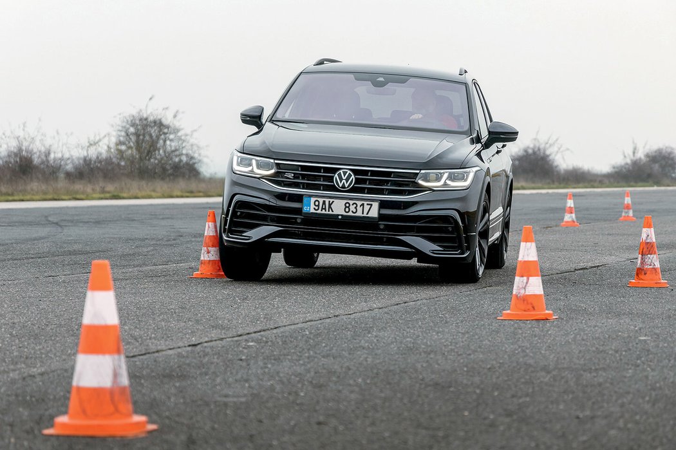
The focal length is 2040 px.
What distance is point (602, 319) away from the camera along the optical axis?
13461mm

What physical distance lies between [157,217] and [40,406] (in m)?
32.1

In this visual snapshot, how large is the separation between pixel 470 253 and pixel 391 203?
936mm

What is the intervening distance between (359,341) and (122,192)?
56.5 meters

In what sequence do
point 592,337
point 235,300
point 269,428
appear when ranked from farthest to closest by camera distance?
point 235,300 → point 592,337 → point 269,428

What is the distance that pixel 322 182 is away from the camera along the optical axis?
53.4 feet

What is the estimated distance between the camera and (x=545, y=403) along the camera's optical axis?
8530 mm

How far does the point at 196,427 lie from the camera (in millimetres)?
7685

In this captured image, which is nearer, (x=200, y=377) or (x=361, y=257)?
(x=200, y=377)

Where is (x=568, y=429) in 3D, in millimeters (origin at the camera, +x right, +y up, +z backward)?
(868, -772, -7700)

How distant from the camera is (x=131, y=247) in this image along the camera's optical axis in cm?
2617

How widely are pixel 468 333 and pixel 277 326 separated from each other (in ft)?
4.04

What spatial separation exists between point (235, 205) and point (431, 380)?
24.2 feet

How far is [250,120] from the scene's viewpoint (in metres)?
18.3

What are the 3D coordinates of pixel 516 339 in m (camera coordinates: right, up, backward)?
(1.03, -0.66, -11.84)

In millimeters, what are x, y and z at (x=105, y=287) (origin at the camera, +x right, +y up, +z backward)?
(-902, -243, -7940)

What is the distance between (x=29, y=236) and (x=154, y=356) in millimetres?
19490

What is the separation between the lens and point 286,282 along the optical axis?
701 inches

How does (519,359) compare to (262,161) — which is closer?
(519,359)

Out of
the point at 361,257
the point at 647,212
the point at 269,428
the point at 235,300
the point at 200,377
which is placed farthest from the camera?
the point at 647,212

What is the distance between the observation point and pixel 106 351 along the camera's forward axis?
7721 mm

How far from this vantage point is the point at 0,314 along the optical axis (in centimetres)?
1389

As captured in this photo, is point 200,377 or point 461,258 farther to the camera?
point 461,258
